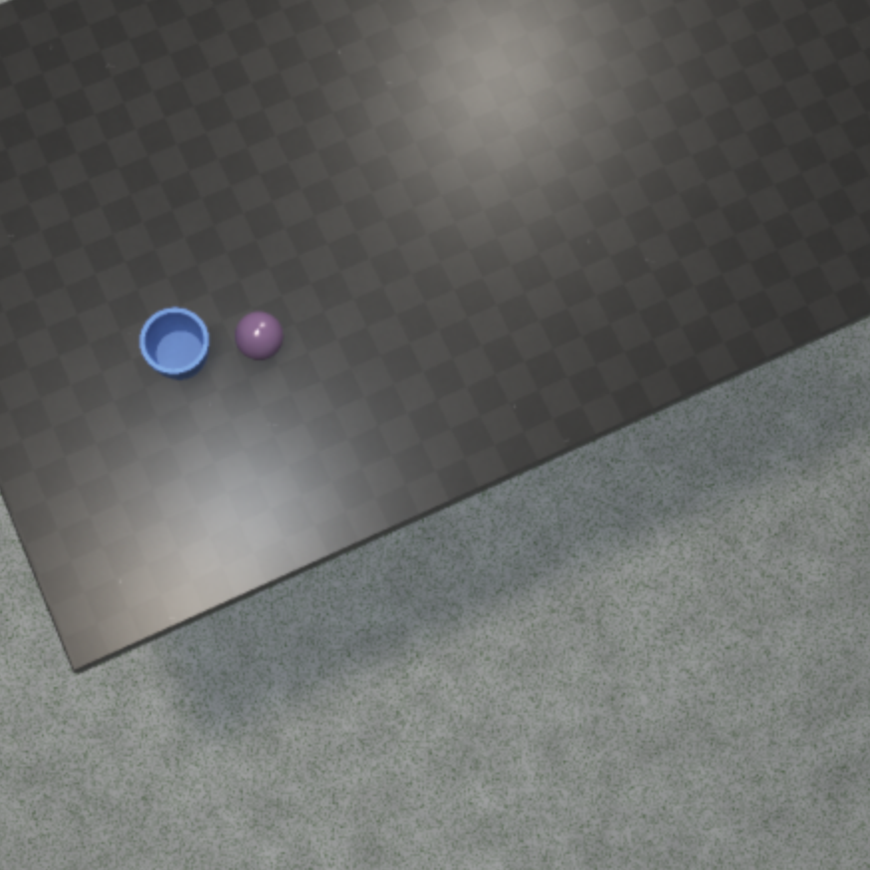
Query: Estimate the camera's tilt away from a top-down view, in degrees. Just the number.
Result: 13
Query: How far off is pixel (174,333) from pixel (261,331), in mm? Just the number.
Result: 83
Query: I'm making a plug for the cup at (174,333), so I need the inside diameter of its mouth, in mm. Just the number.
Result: 47
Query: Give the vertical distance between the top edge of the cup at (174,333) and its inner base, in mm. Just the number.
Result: 37
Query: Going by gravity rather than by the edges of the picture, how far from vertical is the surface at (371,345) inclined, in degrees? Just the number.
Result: 90
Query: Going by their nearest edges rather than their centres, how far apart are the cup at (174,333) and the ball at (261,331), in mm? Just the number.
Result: 21
